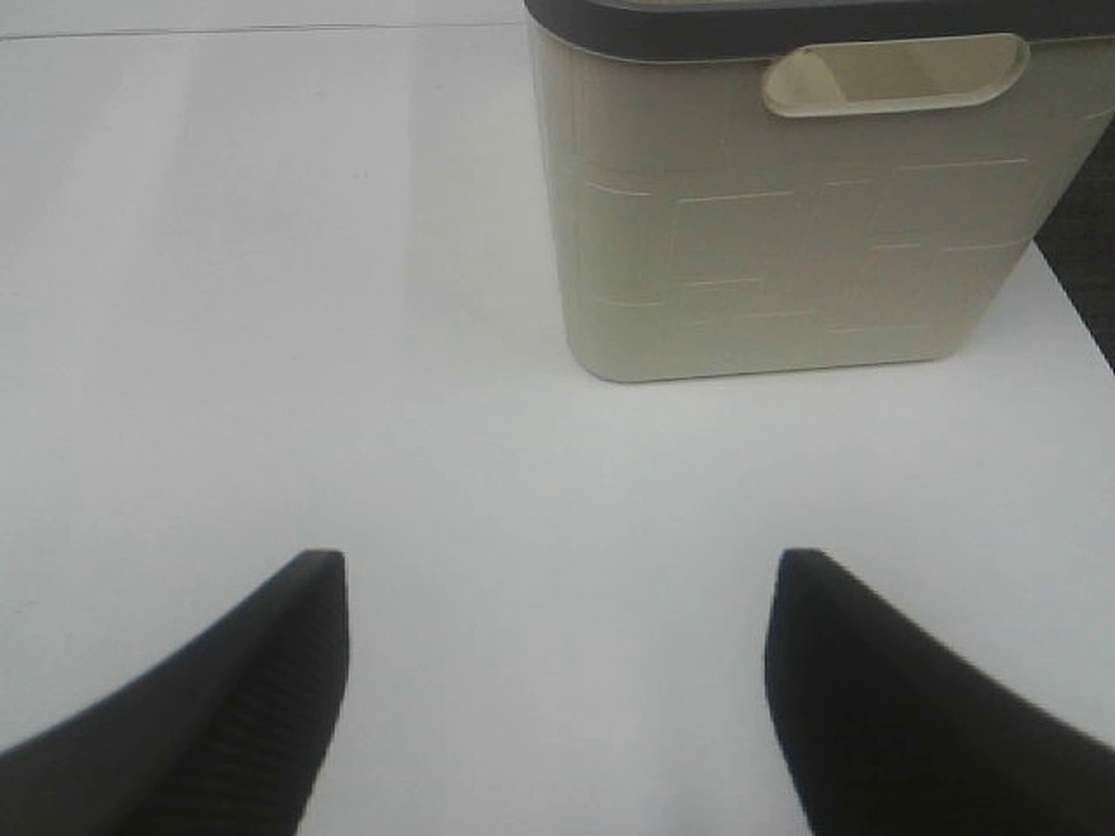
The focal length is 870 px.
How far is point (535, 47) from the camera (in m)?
0.32
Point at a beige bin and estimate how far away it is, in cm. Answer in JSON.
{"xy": [793, 209], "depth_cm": 35.3}
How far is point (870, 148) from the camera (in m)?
0.33
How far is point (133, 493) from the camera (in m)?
0.42
